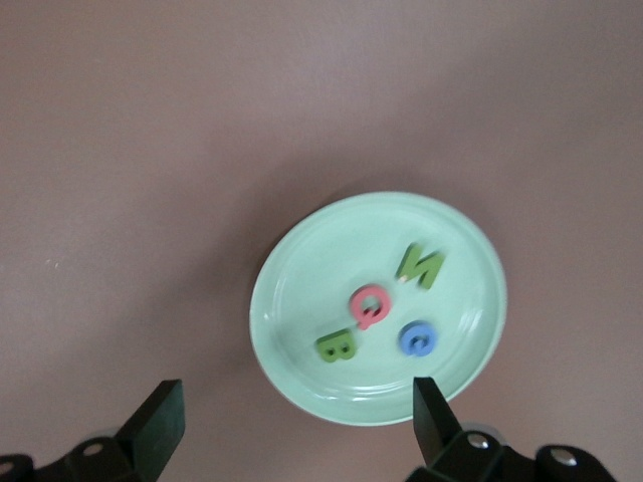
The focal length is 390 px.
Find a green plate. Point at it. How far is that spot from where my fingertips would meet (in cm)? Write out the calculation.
Where the fingertips would meet: pixel (298, 384), depth ≈ 16.4 cm
Green plate: pixel (349, 246), depth ≈ 30.5 cm
Forward = object depth - fingertip depth = 30.5 - 16.4 = 14.1 cm
Right of the fingertips ≈ 3.1 cm
Down from the fingertips ≈ -5.7 cm
Straight-line distance = √(forward² + right² + down²) = √(14.1² + 3.1² + (-5.7)²) = 15.5 cm
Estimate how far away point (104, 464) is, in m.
0.096
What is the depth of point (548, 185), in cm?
30.2
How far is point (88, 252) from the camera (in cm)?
29.7
